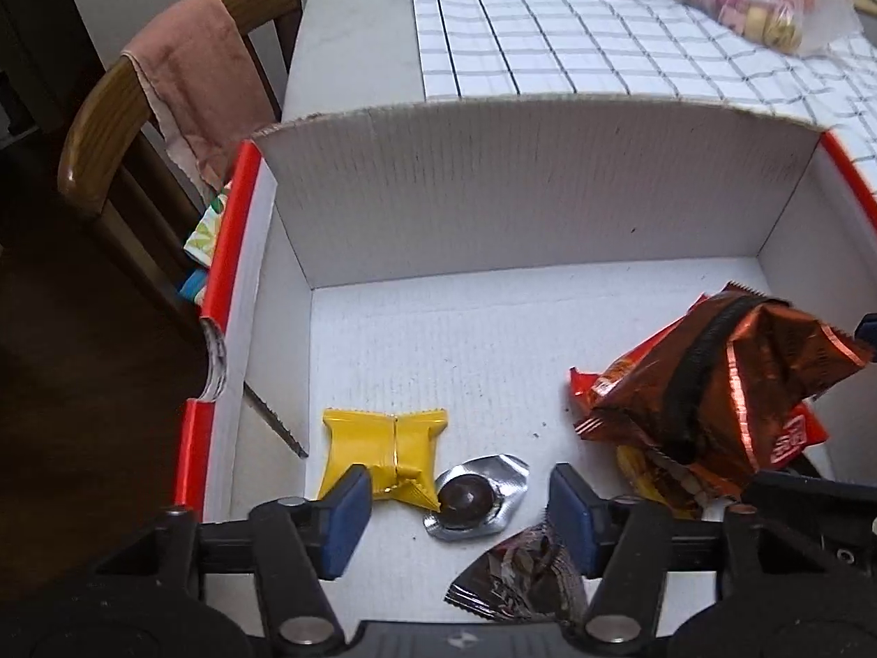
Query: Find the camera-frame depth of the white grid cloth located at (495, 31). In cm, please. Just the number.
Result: 43.7
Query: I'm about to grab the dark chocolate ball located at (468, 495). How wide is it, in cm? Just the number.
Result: 2.4
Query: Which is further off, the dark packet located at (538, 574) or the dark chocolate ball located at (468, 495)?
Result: dark chocolate ball
